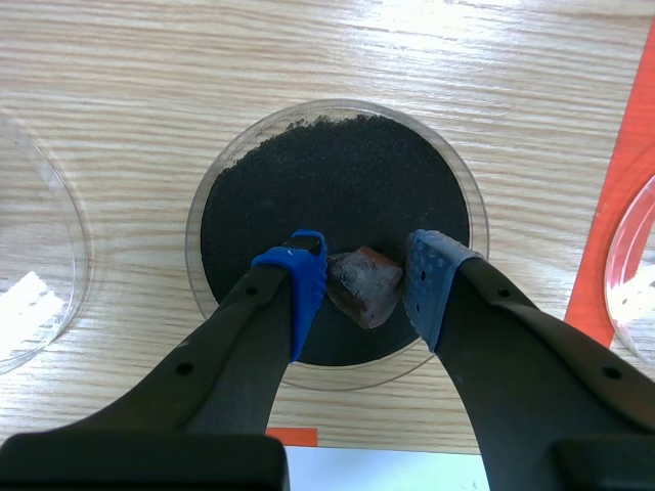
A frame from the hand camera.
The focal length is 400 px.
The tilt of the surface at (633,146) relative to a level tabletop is 0°.
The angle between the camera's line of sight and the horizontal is 75°.
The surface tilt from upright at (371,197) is 88°.
